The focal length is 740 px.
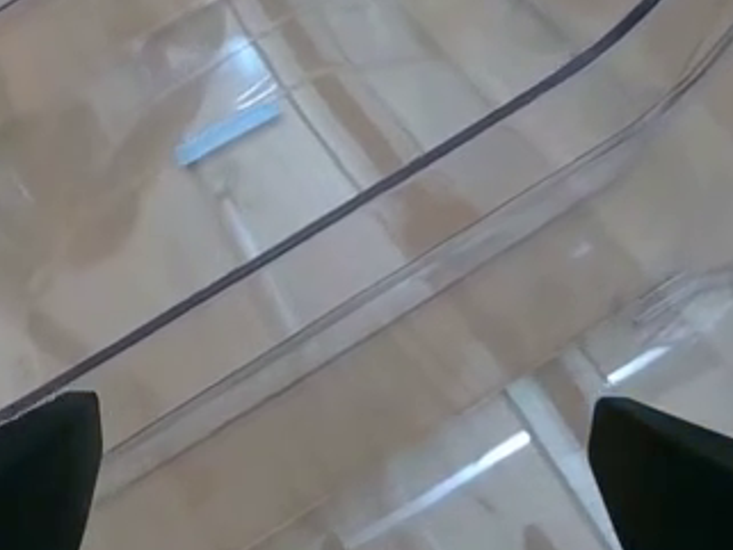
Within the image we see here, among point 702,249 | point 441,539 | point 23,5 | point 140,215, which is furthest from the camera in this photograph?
point 23,5

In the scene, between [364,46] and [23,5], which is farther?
[23,5]

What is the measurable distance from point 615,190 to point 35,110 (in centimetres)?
20.5

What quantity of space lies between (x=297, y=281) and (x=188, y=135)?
0.071m

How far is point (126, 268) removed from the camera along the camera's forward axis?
9.22 inches

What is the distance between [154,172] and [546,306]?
0.443 ft

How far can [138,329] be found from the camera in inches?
8.85

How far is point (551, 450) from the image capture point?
0.196m

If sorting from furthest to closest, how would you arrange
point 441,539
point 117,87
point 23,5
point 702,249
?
point 23,5 → point 117,87 → point 702,249 → point 441,539

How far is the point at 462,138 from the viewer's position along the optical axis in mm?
237

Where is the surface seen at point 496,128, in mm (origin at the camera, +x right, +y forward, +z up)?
(39, 237, 45)

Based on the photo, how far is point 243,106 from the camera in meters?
0.255

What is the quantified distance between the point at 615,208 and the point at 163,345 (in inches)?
5.46

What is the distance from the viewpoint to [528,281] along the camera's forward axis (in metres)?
0.215

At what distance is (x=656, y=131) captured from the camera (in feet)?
0.753

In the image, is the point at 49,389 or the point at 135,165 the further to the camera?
the point at 135,165

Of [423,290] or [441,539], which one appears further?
[423,290]

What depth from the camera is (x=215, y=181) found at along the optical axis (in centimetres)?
24.3

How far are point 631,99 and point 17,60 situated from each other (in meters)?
0.225

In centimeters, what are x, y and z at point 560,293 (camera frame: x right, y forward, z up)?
(5.3, 21.3, -0.5)

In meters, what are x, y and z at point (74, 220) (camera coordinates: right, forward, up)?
(-0.101, 0.245, 0.019)

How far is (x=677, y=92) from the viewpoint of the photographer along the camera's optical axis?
23.4cm
